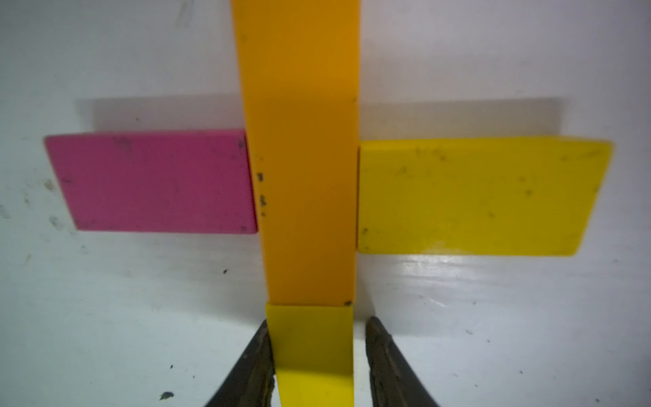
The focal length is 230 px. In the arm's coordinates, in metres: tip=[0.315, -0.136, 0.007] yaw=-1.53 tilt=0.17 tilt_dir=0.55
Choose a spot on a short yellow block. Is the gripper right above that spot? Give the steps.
Short yellow block: at (310, 342)
Going straight down, the gripper lands at: (322, 329)
Offset right in the image: about -0.003 m
Offset up in the image: about 0.008 m, after correcting for the viewing angle (in raw pixels, the point is below the landing spot)
Image right, in the arm's axes = (cos(yaw), sin(yaw)) = (cos(-1.53), sin(-1.53)) = (0.041, -0.999)
Image up, in the arm's axes = (-sin(yaw), cos(yaw)) = (0.999, 0.041)
Move = offset right * image right + offset up * image up = -0.003 * (0.041, -0.999) + 0.008 * (0.999, 0.041) = (0.008, 0.003) m
New position = tip + move = (0.315, -0.136) + (0.008, 0.003) = (0.323, -0.133) m
Length of the move = sqrt(0.008^2 + 0.003^2) = 0.009 m
Lined up (within 0.02 m)? 0.009 < 0.02, so yes
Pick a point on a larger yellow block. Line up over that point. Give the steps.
Larger yellow block: at (479, 197)
Going straight down, the gripper lands at: (322, 329)
Offset right in the image: about 0.044 m
Offset up in the image: about 0.058 m
Image right, in the arm's axes = (cos(yaw), sin(yaw)) = (cos(-1.53), sin(-1.53)) = (0.041, -0.999)
Image up, in the arm's axes = (-sin(yaw), cos(yaw)) = (0.999, 0.041)
Move = offset right * image right + offset up * image up = 0.044 * (0.041, -0.999) + 0.058 * (0.999, 0.041) = (0.060, -0.042) m
New position = tip + move = (0.315, -0.136) + (0.060, -0.042) = (0.375, -0.178) m
Length of the move = sqrt(0.060^2 + (-0.042)^2) = 0.073 m
Lined up before moving (within 0.02 m)? 0.073 >= 0.02, so no
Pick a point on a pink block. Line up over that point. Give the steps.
Pink block: at (151, 181)
Going straight down, the gripper lands at: (322, 329)
Offset right in the image: about -0.049 m
Offset up in the image: about 0.062 m
Image right, in the arm's axes = (cos(yaw), sin(yaw)) = (cos(-1.53), sin(-1.53)) = (0.041, -0.999)
Image up, in the arm's axes = (-sin(yaw), cos(yaw)) = (0.999, 0.041)
Move = offset right * image right + offset up * image up = -0.049 * (0.041, -0.999) + 0.062 * (0.999, 0.041) = (0.060, 0.051) m
New position = tip + move = (0.315, -0.136) + (0.060, 0.051) = (0.375, -0.085) m
Length of the move = sqrt(0.060^2 + 0.051^2) = 0.079 m
Lined up before moving (within 0.02 m)? 0.079 >= 0.02, so no
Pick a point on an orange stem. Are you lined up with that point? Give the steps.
Orange stem: at (299, 158)
Going straight down, the gripper lands at: (322, 329)
Offset right in the image: about -0.004 m
Offset up in the image: about 0.068 m
Image right, in the arm's axes = (cos(yaw), sin(yaw)) = (cos(-1.53), sin(-1.53)) = (0.041, -0.999)
Image up, in the arm's axes = (-sin(yaw), cos(yaw)) = (0.999, 0.041)
Move = offset right * image right + offset up * image up = -0.004 * (0.041, -0.999) + 0.068 * (0.999, 0.041) = (0.068, 0.007) m
New position = tip + move = (0.315, -0.136) + (0.068, 0.007) = (0.383, -0.129) m
Length of the move = sqrt(0.068^2 + 0.007^2) = 0.068 m
Lined up (within 0.02 m)? 0.068 >= 0.02, so no
